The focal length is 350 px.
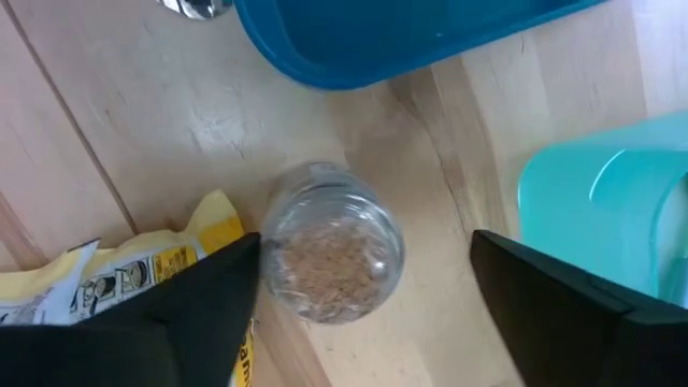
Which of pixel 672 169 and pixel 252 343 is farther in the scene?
pixel 252 343

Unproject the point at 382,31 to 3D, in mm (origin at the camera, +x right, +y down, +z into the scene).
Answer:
(15, -60, 130)

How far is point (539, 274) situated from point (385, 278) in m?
0.037

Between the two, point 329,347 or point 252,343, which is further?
point 329,347

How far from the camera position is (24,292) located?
116mm

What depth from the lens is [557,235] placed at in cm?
12.7

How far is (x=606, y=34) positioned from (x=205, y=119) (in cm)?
16.5

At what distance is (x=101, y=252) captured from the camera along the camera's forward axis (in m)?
0.123

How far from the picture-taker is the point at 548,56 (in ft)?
0.466

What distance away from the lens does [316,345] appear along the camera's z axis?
156mm

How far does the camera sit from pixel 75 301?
0.345 ft

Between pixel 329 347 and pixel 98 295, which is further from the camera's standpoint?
pixel 329 347

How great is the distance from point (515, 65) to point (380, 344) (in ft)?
0.438

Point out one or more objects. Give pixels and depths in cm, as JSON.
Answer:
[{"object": "yellow ramen packet", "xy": [117, 280], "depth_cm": 10.9}]

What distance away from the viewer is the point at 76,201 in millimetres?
131

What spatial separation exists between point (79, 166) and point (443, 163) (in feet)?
0.460

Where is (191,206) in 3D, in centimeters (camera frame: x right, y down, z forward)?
(-5.9, 0.6, 13.7)

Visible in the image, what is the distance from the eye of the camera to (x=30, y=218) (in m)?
0.130
